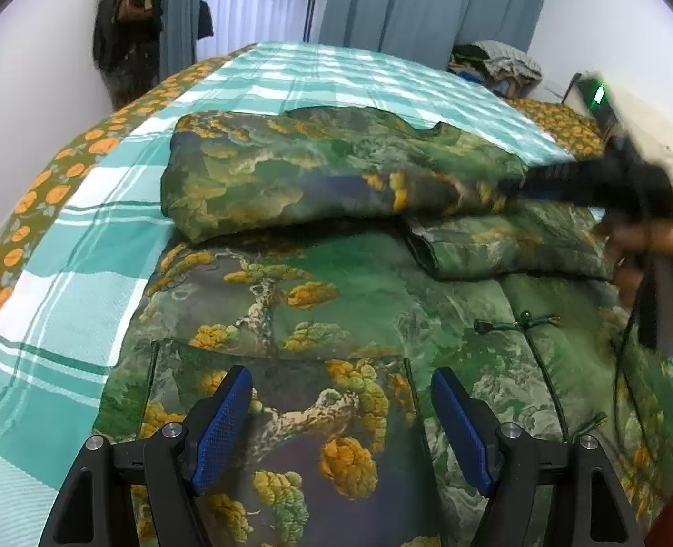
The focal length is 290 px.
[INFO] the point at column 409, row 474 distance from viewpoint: 4 inches
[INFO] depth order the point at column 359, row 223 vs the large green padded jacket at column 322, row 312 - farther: the point at column 359, row 223
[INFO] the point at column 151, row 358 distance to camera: 5 inches
